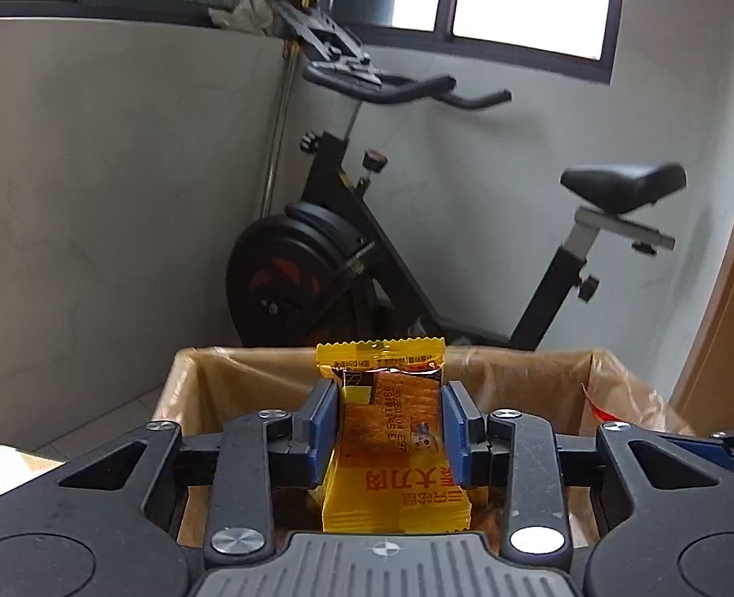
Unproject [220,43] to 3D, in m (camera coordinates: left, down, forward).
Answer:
(0.388, -0.656, 1.168)

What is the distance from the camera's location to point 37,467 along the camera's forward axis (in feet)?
1.428

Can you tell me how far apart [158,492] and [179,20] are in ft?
4.511

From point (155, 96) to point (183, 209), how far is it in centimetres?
31.5

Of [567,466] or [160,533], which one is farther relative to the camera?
[567,466]

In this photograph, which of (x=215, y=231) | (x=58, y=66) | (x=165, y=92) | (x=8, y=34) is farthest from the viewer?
(x=215, y=231)

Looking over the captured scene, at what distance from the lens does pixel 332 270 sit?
1.163m

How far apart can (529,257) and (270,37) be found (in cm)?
94.2

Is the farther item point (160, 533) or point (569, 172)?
point (569, 172)

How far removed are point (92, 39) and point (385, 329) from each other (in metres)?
0.944

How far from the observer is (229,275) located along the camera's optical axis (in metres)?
1.375

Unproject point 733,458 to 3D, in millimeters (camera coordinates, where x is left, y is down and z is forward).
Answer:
(-171, 79, 186)

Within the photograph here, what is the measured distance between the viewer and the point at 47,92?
0.824 meters

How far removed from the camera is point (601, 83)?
39.92 inches

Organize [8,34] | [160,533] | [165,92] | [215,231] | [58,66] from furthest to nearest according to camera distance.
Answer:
[215,231], [165,92], [58,66], [8,34], [160,533]

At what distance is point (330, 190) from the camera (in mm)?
1141

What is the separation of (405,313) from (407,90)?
1.695 feet

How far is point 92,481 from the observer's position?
8.0 centimetres

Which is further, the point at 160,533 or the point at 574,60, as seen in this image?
the point at 574,60

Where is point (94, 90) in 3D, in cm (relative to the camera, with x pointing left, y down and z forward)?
(59.5, -43.6, 91.9)

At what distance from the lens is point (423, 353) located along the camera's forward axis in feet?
0.532

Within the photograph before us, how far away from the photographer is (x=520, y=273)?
1237 millimetres

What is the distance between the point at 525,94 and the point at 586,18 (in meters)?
0.314
